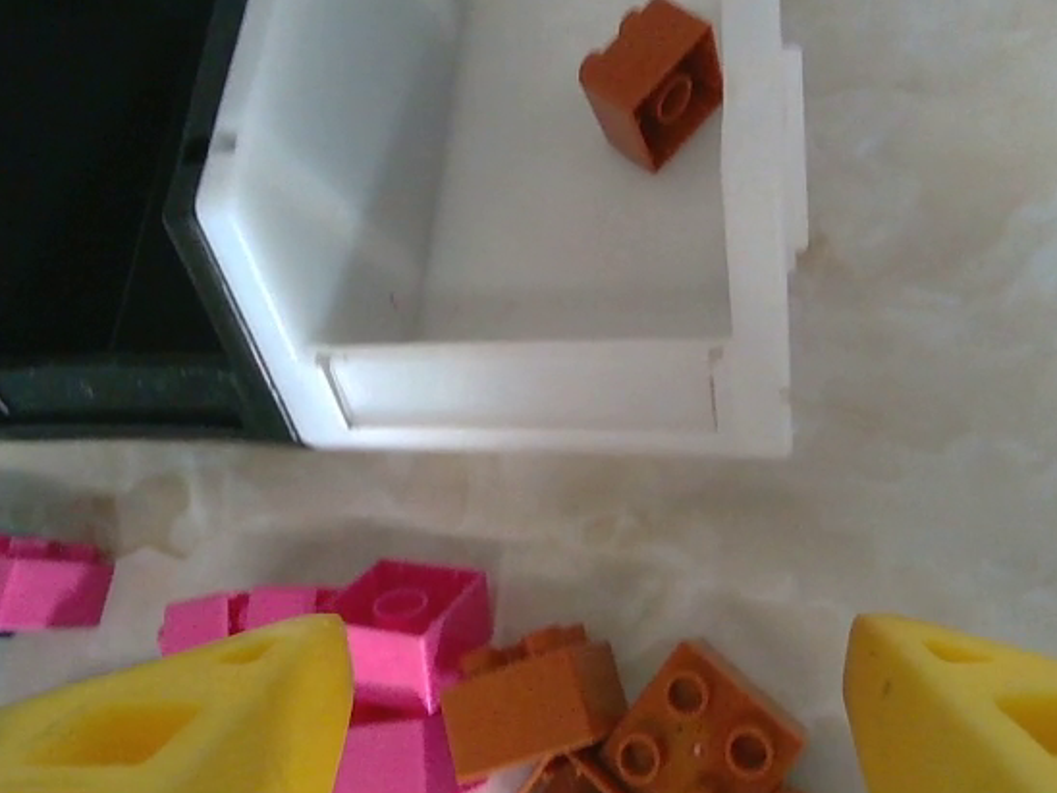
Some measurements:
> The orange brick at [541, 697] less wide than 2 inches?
Yes.
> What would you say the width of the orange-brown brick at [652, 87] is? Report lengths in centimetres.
3.9
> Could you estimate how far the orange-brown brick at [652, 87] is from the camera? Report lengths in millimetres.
190
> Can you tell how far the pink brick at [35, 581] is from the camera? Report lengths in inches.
8.5
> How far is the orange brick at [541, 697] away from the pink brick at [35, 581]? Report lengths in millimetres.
160
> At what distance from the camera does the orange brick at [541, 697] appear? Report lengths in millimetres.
156
